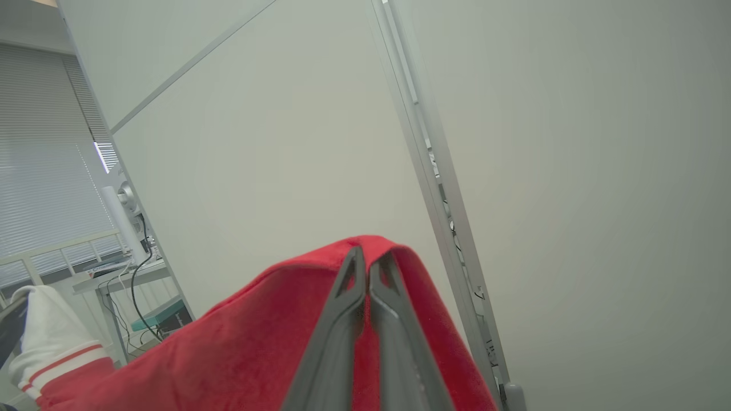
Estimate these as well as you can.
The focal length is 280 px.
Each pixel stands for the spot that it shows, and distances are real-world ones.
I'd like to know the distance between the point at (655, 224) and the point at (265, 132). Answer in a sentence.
That's roughly 83.0 centimetres.
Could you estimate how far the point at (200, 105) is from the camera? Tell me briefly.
About 80.1 centimetres from the camera.
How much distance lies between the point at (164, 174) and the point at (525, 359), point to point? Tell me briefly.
Estimated: 114.0 centimetres.
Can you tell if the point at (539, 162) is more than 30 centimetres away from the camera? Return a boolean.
true
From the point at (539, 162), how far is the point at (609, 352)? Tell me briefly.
Around 39.6 centimetres, point to point.
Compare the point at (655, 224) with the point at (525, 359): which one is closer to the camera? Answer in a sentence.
The point at (655, 224) is closest.
